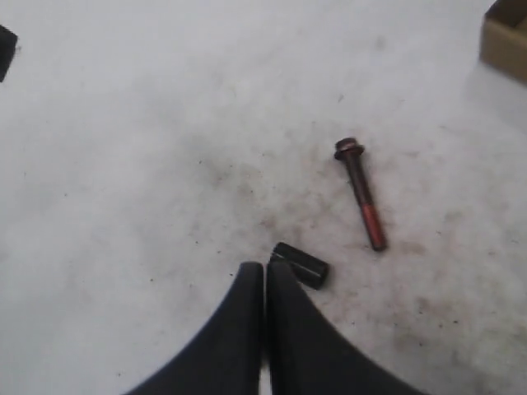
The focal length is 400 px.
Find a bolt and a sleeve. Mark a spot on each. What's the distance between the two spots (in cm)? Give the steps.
Bolt: at (362, 193), depth ≈ 26.7 cm
Sleeve: at (302, 265), depth ≈ 25.6 cm
Difference in the image plane ≈ 6.0 cm
Depth difference = 26.7 − 25.6 = 1.1 cm
Straight-line distance = √(difference in the image plane² + depth difference²) = √(6.0² + 1.1²) = 6.1 cm
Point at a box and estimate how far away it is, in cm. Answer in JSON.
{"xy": [506, 42], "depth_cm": 23.9}
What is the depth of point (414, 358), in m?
0.229
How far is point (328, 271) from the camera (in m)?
0.263
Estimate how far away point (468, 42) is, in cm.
29.1
